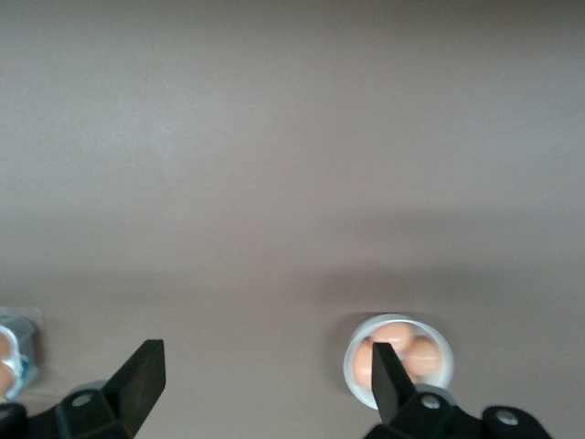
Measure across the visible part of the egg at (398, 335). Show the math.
Actual size ≈ 4.0 cm
Endpoints: (380, 326), (410, 342)
Size in pixels = √((410 - 380)² + (342 - 326)²) = 34 px
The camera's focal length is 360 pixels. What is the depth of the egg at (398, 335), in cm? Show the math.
Depth = focal length × actual size / size in pixels = 360 × 4.0 / 34 = 42.4 cm
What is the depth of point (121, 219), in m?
0.437
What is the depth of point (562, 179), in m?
0.415
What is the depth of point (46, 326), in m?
0.462
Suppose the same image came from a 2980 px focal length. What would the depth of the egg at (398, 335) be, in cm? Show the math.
Depth = focal length × actual size / size in pixels = 2980 × 4.0 / 34 = 350.6 cm
